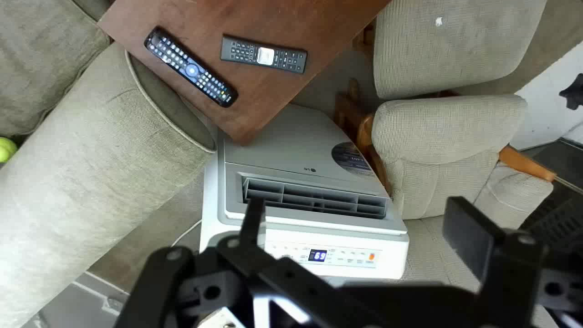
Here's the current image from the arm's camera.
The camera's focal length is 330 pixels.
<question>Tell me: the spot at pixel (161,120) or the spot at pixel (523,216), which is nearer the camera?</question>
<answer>the spot at pixel (161,120)</answer>
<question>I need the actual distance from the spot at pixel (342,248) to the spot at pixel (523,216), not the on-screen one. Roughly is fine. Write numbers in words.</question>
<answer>ninety-eight centimetres</answer>
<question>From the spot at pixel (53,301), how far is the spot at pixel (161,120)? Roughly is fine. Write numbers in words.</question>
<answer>one hundred twenty-five centimetres</answer>
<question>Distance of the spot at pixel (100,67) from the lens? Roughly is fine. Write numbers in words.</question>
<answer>seventy-three centimetres</answer>
